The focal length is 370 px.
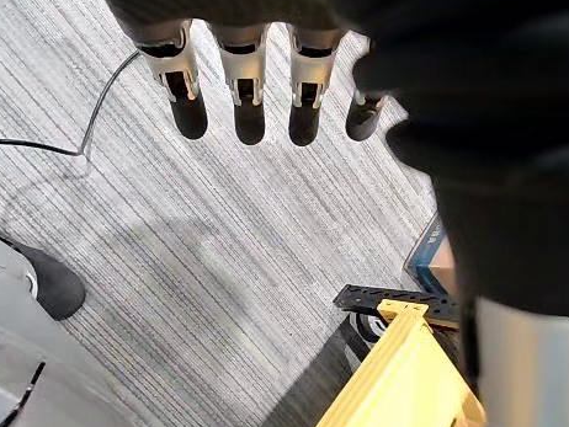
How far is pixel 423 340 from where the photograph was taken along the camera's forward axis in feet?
1.72

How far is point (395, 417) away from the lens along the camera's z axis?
1.617ft

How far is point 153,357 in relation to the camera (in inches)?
21.73

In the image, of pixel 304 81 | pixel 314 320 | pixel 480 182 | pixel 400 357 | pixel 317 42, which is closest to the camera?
pixel 480 182

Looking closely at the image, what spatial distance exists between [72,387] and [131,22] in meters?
0.16

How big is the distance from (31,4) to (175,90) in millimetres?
540

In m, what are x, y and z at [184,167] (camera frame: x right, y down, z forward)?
(-0.162, -0.073, 0.592)

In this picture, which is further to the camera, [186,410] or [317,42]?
[186,410]

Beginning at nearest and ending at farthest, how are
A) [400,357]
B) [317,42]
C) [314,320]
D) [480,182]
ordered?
[480,182] → [317,42] → [400,357] → [314,320]

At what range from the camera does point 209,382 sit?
588 mm

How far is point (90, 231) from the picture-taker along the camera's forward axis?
0.53 metres

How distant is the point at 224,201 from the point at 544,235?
22.99 inches

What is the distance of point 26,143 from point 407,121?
0.58 m

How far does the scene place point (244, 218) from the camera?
630 millimetres

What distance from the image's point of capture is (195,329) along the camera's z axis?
583mm

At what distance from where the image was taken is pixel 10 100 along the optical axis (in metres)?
0.49

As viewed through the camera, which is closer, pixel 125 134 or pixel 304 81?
pixel 304 81

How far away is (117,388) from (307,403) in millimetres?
315

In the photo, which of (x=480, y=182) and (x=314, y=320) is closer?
(x=480, y=182)

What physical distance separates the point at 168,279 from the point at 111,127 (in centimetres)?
24.6

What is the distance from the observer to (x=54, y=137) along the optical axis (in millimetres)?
514

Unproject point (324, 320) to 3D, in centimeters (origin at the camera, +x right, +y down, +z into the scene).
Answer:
(7.1, 19.4, 68.4)

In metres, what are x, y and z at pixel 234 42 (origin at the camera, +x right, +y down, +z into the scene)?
(-0.017, -0.057, 0.121)
